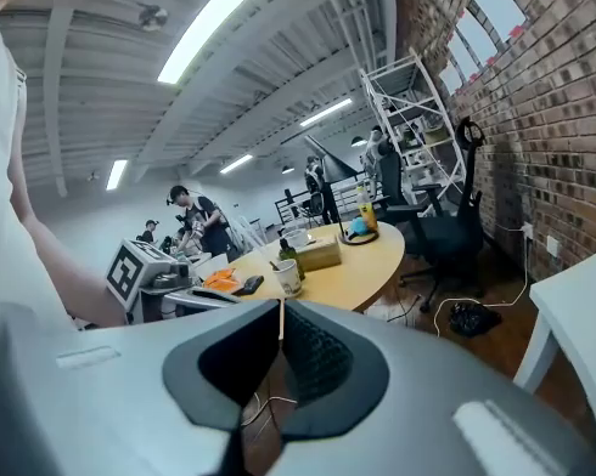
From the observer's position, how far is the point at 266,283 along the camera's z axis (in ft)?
2.285

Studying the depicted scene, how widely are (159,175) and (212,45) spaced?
3.797m

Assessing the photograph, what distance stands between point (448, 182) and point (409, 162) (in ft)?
1.544

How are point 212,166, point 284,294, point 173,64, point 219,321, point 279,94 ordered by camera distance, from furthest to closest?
point 212,166 > point 279,94 > point 173,64 > point 284,294 > point 219,321

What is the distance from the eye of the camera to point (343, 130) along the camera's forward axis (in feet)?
13.411

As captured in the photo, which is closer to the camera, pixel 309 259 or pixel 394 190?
pixel 309 259

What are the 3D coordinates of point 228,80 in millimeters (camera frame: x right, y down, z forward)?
(-1072, -2457, 2105)

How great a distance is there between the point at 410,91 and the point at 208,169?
4.826 meters

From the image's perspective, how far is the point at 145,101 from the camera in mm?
1636

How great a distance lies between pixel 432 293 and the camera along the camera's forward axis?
1152mm

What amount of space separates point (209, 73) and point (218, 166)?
3.007 m

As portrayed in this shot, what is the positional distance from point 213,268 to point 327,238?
47.7cm

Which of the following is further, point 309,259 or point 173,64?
point 173,64

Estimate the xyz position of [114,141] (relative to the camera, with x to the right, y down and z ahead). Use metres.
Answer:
(-3.167, -1.566, 1.984)

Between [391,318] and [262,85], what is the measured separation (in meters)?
3.806

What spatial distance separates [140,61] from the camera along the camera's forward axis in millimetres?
1018

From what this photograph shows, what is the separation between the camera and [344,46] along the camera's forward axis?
2.088 meters

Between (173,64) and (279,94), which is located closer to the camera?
(173,64)

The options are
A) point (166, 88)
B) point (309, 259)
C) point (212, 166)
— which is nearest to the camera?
point (309, 259)

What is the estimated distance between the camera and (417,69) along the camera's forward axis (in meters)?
1.326

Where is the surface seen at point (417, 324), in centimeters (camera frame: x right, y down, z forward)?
(77.4, 57.9, 106.2)

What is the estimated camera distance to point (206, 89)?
1.818 m

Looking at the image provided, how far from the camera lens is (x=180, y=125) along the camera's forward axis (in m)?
2.688
